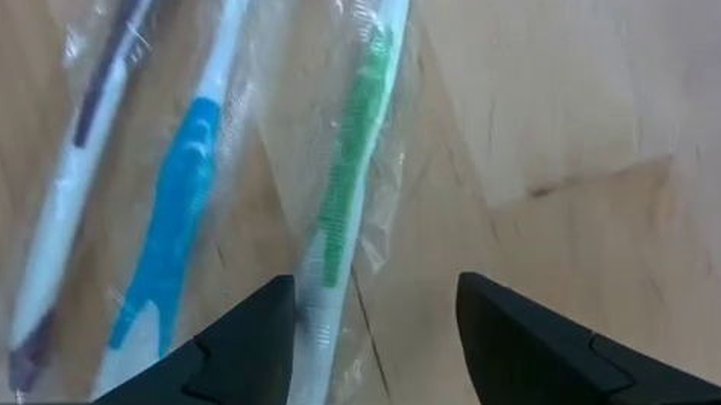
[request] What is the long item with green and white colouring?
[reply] A wrapped toothbrush
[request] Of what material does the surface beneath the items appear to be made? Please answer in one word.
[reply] Wood
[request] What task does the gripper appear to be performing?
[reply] The gripper appears to be reaching for one of the wrapped toothbrushes.
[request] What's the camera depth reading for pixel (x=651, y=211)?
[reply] 11.2 cm
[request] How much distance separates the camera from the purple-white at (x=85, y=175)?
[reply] 11.6 cm
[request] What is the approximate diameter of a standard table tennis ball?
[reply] A standard table tennis ball is approximately 40 millimetres in diameter.
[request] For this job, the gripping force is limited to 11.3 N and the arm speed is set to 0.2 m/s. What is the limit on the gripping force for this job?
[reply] The gripping force is limited to 11.3 N.
